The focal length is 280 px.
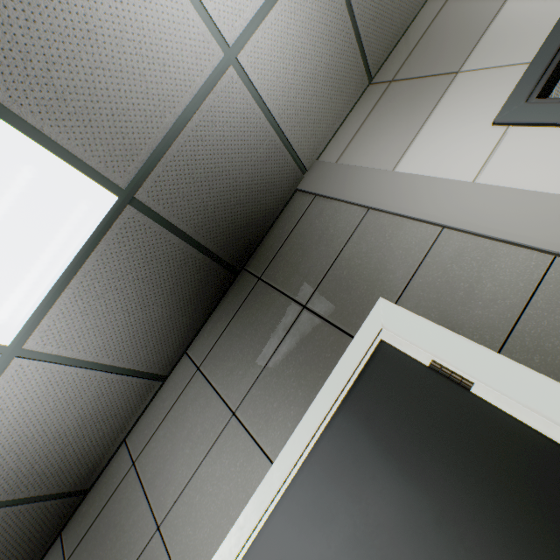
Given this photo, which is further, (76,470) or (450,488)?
(76,470)

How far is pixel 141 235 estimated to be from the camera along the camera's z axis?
1.66 m

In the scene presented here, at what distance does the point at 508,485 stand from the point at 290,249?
5.40 ft

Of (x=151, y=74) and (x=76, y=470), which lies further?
(x=76, y=470)

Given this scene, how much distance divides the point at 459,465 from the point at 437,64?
2623mm

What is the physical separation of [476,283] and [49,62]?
7.01ft

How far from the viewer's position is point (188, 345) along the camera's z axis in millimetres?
2232

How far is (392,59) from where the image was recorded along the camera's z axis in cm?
242

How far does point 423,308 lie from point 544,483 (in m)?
0.76

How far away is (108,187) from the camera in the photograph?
1473 mm

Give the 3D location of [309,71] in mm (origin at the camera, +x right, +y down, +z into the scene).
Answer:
(207, -1473, 1977)

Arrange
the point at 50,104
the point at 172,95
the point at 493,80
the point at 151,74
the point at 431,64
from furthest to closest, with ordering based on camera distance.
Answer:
1. the point at 431,64
2. the point at 493,80
3. the point at 172,95
4. the point at 151,74
5. the point at 50,104

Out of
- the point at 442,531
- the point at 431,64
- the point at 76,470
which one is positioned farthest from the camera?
the point at 431,64

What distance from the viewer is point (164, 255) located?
1.80m

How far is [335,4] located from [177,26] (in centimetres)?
120

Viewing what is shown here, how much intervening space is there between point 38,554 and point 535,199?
3918 mm

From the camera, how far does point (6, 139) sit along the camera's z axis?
1164 mm

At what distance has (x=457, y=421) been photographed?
3.88ft

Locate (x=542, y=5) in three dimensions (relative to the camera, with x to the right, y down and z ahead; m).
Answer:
(1.73, -1.81, 1.85)

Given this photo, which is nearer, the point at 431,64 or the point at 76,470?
the point at 76,470

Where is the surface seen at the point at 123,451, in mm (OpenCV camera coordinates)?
(-1196, 1310, 2145)

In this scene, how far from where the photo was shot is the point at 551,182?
138 cm

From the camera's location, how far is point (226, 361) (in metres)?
1.99
